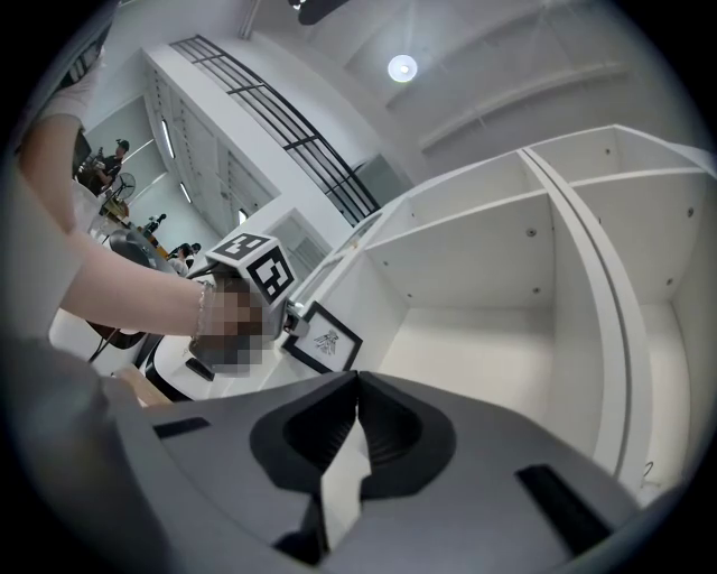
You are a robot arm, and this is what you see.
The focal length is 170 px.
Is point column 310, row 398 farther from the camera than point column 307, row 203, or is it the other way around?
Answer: point column 307, row 203
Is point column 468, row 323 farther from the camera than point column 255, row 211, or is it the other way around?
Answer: point column 255, row 211
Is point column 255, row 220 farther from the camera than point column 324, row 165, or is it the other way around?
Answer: point column 324, row 165
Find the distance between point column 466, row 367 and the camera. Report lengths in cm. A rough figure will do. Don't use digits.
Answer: twenty-nine centimetres
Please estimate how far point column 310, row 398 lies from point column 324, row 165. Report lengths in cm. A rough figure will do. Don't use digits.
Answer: two hundred ninety-six centimetres
